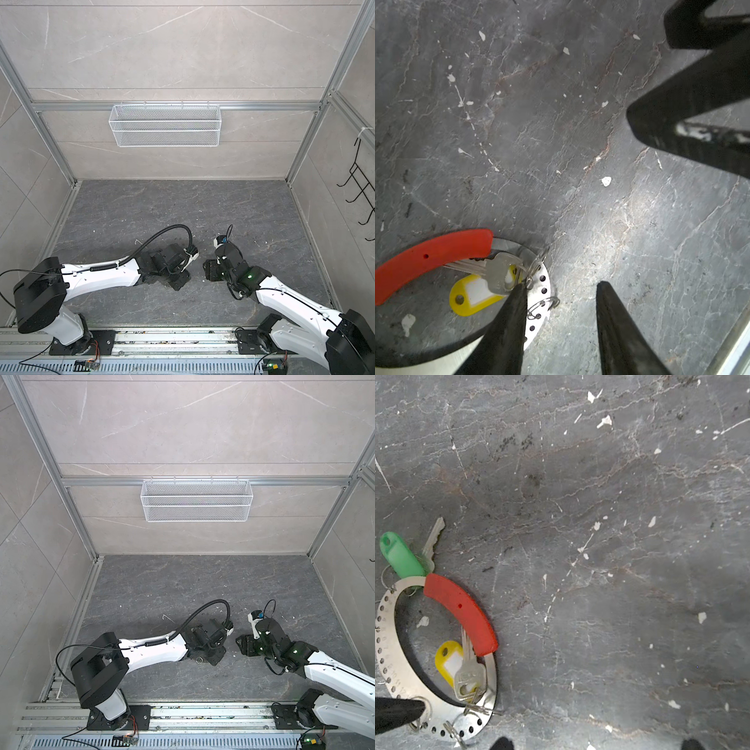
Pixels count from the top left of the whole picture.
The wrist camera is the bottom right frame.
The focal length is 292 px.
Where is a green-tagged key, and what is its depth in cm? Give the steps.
Pixel: (402, 556)
Edge pixels: (382, 535), (416, 576)
Size in pixels = √((416 - 382)² + (576 - 535)²) = 53 px
Physical size ≈ 4.2 cm
Distance from the camera = focal length · physical size / size in pixels = 292 · 4.2 / 53 = 23.1 cm
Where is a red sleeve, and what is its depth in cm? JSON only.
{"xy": [463, 612], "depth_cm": 21.1}
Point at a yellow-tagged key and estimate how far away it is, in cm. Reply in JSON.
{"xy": [448, 662], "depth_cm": 21.2}
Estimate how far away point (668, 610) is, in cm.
17.1
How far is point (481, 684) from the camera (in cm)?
19.9
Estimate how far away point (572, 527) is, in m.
0.201
